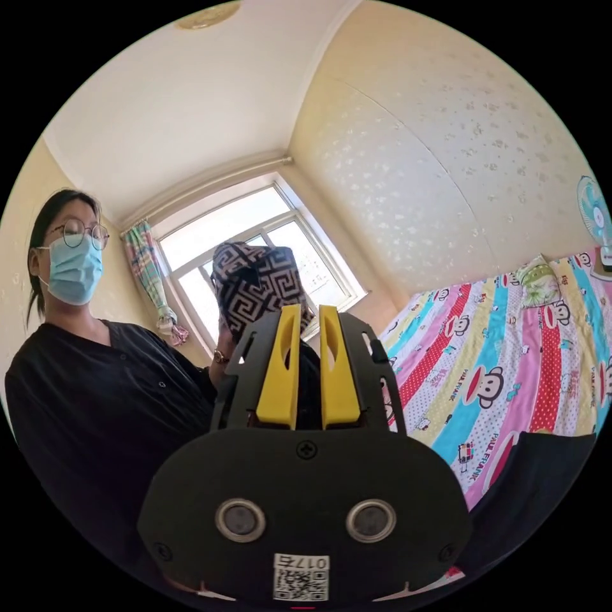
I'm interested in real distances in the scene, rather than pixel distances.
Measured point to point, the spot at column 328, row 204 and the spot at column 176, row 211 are 1.99 m apart.
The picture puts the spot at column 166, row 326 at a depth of 1.45 m.
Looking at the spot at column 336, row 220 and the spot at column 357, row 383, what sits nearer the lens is the spot at column 357, row 383.
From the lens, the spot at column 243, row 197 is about 2.16 m away.
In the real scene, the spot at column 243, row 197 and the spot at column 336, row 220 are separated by 1.36 m, point to point.
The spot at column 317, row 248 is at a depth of 2.35 m.
